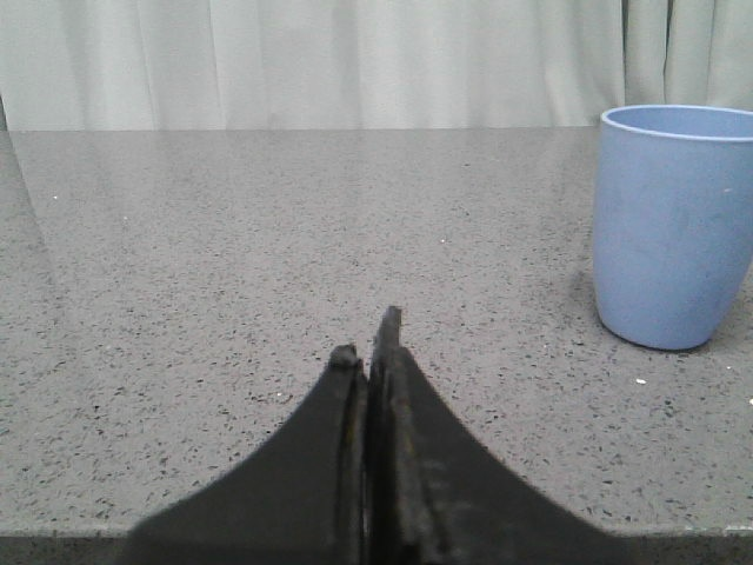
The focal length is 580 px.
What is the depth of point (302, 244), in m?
0.410
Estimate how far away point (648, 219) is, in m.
0.253
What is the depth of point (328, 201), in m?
0.494
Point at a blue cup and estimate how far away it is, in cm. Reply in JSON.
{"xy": [673, 208], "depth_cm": 24.5}
